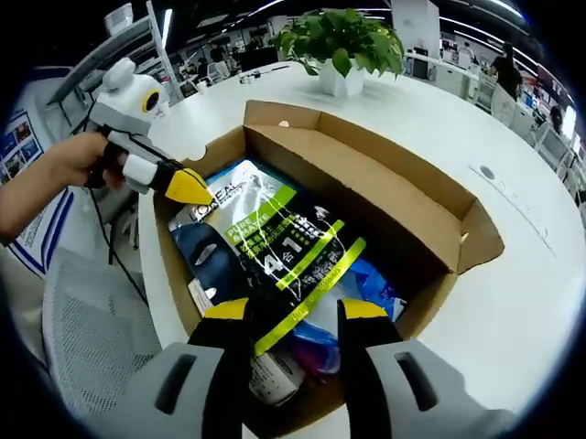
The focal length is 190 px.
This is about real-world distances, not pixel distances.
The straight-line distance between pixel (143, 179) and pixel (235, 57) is 613.2 cm.
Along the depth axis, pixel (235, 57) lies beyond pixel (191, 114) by 326.9 cm.
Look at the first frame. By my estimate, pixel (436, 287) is 9.1 cm from the camera.
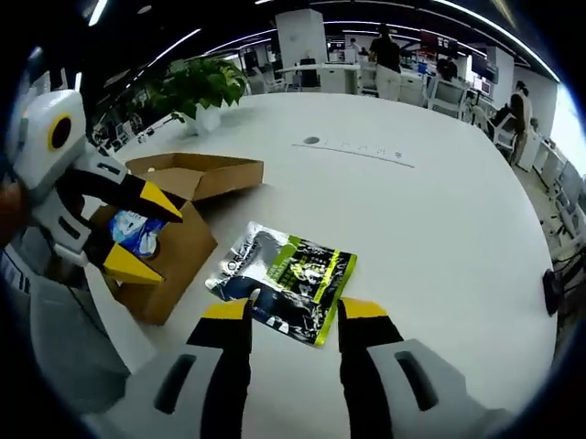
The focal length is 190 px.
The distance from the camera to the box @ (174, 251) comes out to 19.7 cm.
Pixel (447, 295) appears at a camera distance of 17.0 cm.
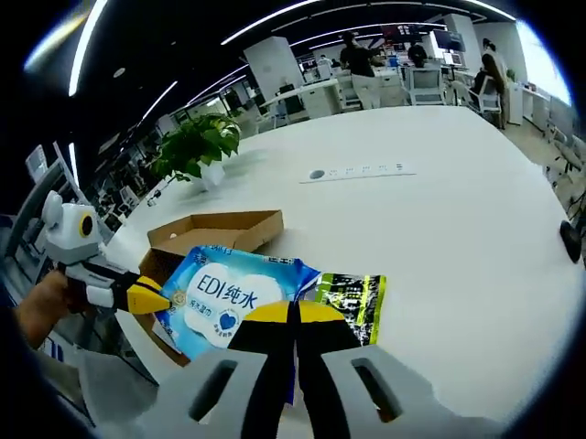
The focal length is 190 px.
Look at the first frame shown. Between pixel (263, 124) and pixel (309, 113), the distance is 9.3 cm.
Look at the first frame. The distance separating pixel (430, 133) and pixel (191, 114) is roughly 88.1 cm.
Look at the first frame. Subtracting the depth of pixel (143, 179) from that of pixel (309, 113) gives 17.5 cm.
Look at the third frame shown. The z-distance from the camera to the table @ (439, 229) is 24.9 cm.
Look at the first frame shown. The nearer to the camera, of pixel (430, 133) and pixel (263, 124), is pixel (263, 124).
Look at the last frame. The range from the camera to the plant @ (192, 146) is 57.4 cm.
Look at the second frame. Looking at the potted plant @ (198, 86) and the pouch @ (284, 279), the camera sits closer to the pouch.
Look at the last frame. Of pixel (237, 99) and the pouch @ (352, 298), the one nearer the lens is the pouch @ (352, 298).
